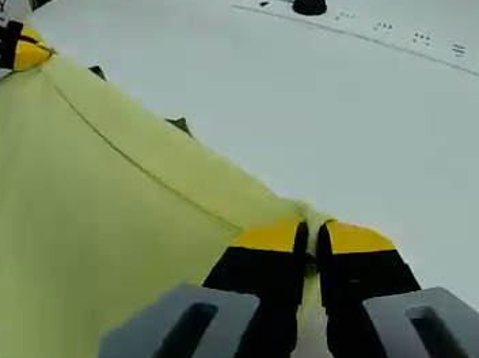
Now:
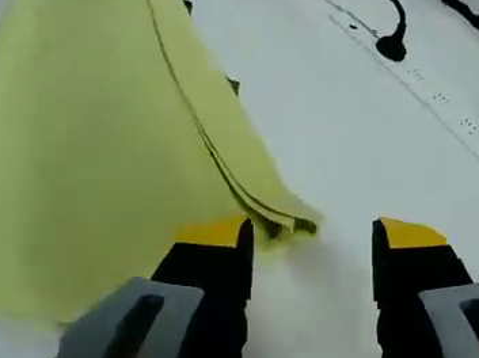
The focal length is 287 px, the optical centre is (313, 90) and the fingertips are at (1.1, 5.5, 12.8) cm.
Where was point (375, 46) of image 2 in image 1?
[293, 10]
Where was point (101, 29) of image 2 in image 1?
[29, 142]
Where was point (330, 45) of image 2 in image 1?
[249, 32]
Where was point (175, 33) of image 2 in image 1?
[95, 104]
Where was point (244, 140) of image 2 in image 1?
[208, 169]
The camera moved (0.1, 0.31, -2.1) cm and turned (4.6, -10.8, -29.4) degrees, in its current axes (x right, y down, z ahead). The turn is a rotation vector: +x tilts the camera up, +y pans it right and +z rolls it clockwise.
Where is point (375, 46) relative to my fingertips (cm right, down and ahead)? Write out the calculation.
Same point in image 1: (293, 10)
Lens distortion: small
With the camera's turn undone = (293, 10) rotated by (-4.6, 10.8, 29.4) degrees = (381, 46)
Disparity in x = 381 - 375 = 6 px, too small to triangulate
Depth ≈ 33.4 cm
Right of the camera ≈ 7.3 cm
Down from the camera ≈ -5.3 cm
From the fingertips = (right, down, depth) - fingertips = (7.3, -5.3, 33.4) - (1.1, 5.5, 12.8) = (6.2, -10.8, 20.6) cm
Would the fingertips close on that exact spot? no
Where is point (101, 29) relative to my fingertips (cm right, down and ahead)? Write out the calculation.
Same point in image 1: (29, 142)
Lens distortion: too large to triangulate
Depth ≈ 19.2 cm
Right of the camera ≈ -18.2 cm
Down from the camera ≈ -5.3 cm
From the fingertips = (right, down, depth) - fingertips = (-18.2, -5.3, 19.2) - (1.1, 5.5, 12.8) = (-19.3, -10.8, 6.4) cm
Would the fingertips close on that exact spot? no
